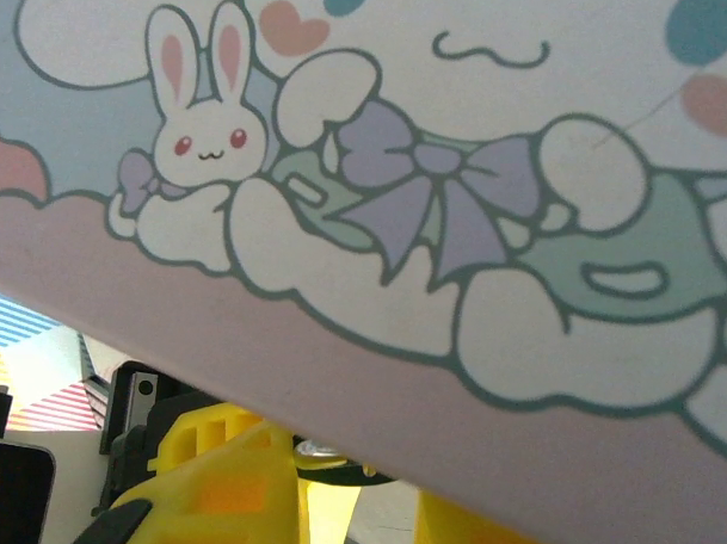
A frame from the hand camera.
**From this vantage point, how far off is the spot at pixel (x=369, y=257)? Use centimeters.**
Approx. 6.0 centimeters

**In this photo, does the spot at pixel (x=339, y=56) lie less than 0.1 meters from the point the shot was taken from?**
Yes

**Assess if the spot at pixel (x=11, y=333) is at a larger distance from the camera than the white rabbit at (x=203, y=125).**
Yes

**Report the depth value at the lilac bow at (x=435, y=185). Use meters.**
Approx. 0.059 meters

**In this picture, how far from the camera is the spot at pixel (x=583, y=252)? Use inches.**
Approx. 2.1 inches

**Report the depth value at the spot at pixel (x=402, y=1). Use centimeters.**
Approx. 6.1 centimeters

